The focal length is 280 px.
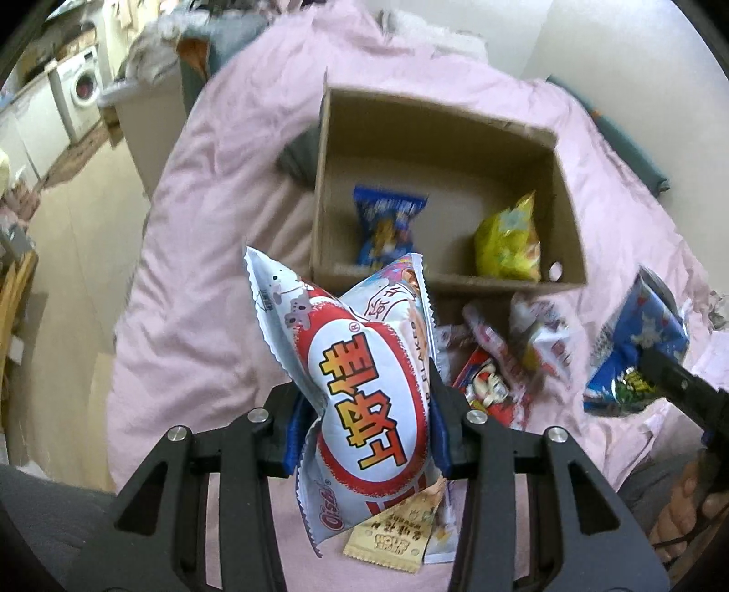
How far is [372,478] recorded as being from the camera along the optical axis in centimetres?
7.5

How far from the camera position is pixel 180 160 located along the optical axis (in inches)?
11.46

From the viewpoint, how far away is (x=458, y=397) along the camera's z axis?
8.9 cm

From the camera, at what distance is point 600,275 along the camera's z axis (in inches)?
14.15

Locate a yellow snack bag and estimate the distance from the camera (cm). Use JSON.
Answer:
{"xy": [508, 243], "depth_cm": 25.6}

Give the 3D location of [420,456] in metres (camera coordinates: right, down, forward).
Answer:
(0.018, 0.054, 0.080)

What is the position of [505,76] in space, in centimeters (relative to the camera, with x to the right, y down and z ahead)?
(58.8, -91.5, 81.6)

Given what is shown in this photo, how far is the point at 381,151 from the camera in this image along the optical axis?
31.1 cm

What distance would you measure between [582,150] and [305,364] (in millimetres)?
1072

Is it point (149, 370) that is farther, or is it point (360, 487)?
point (149, 370)

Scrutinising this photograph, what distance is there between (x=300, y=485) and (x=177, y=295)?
220mm

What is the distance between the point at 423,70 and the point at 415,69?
1.10 inches

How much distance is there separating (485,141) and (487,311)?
0.20 m

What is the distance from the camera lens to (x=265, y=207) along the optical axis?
0.30 m

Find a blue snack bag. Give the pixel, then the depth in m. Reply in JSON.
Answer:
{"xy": [387, 225], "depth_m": 0.261}

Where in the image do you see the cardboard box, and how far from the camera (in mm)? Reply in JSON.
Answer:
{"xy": [449, 150], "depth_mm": 302}

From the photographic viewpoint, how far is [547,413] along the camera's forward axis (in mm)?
238

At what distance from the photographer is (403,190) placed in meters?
0.32

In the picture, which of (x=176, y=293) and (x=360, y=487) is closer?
(x=360, y=487)

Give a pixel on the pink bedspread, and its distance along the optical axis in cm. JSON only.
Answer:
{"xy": [205, 205], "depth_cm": 29.4}

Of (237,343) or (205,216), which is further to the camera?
(205,216)
